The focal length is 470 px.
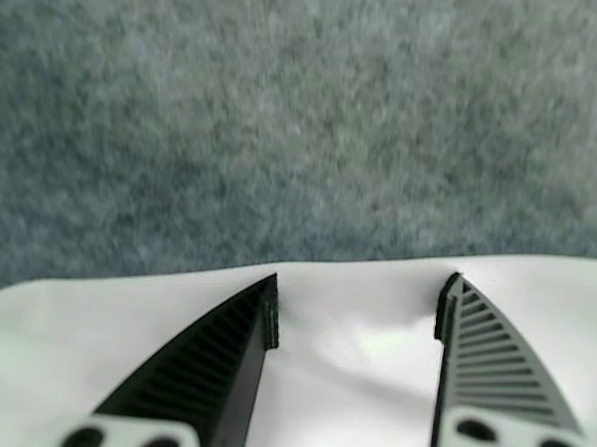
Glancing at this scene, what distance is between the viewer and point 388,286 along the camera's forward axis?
0.433ft

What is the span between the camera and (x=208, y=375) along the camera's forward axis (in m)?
0.098

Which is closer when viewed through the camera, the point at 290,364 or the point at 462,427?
the point at 462,427

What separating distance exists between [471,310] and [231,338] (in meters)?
0.057

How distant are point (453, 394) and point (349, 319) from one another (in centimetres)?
5.4

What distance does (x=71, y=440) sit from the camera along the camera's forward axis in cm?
7.1

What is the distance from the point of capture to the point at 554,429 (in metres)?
0.078

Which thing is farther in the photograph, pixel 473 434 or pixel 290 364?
pixel 290 364

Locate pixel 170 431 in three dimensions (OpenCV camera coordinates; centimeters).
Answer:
(-2.1, 3.4, 7.8)

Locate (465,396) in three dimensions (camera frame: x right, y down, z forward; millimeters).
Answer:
(30, 31, 84)

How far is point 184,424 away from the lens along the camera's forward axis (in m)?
0.084

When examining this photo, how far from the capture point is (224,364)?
102 mm

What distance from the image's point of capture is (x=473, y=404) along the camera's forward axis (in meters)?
0.083

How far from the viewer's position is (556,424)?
0.080 meters

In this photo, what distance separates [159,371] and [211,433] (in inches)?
0.66

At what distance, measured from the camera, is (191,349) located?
0.101m

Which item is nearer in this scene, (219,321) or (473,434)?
(473,434)

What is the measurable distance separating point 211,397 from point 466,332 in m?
0.056

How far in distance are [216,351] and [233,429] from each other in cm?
1.6

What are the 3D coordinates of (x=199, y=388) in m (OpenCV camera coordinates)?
(-0.020, 0.033, 0.093)

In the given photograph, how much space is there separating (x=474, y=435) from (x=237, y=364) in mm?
49
